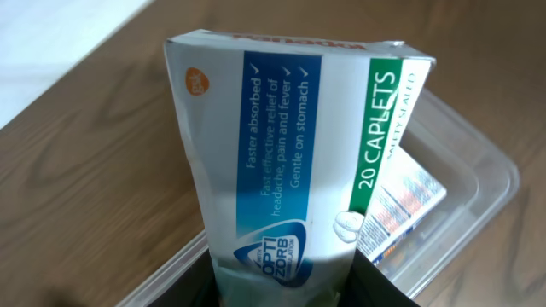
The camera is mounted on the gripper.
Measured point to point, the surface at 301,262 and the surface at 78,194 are 0.373 metres apart.
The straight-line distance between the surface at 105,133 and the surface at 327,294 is 0.376 metres.
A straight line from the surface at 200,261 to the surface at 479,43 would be 0.411 metres long.
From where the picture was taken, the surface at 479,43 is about 0.337 metres away.
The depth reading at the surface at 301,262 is 0.065 metres.
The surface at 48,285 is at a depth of 0.314 metres.
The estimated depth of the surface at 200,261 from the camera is 0.077 metres.
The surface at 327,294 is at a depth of 0.073 metres.
